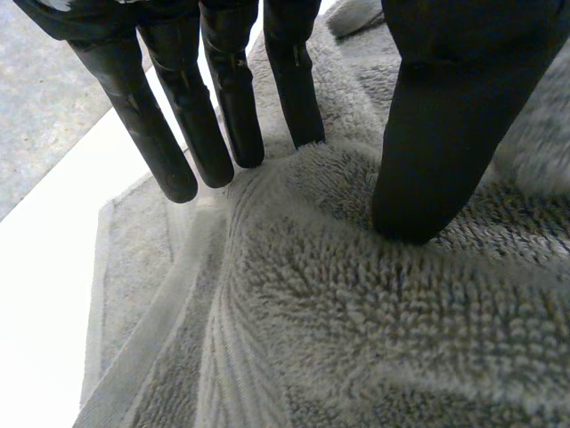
What distance is the point at [29, 141] from the camera at, in mm? Answer in JSON.
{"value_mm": 499}
From the camera, how far is the point at [85, 136], in mm? Answer in JSON.
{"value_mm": 517}
Is the point at [22, 352] at less than 100 millimetres from the camera? Answer in JSON.
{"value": false}
